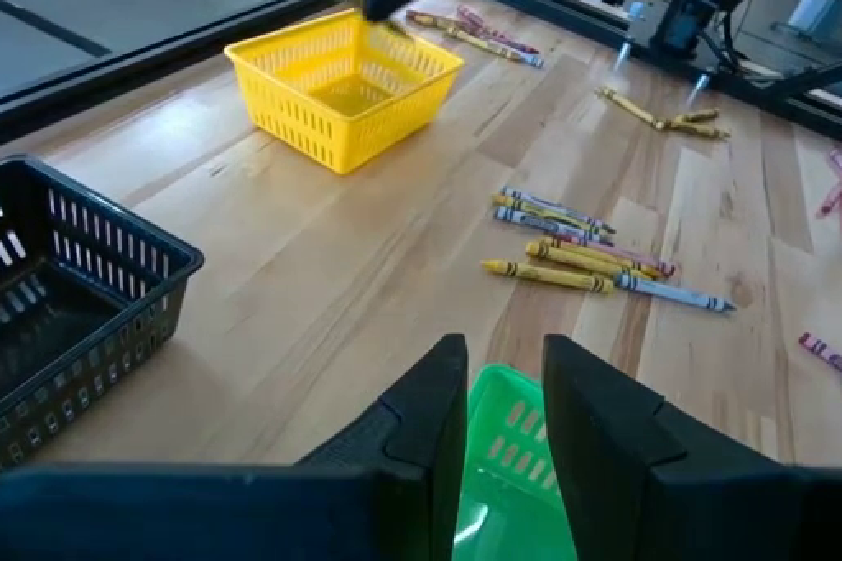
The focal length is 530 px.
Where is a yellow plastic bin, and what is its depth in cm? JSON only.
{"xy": [344, 83], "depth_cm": 46.6}
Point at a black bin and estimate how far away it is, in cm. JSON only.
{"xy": [61, 275], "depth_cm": 26.8}
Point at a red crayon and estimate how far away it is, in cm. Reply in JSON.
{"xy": [814, 346], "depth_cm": 37.2}
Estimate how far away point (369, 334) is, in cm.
29.3
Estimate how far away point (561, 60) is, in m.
0.638
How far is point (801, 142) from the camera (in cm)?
63.9
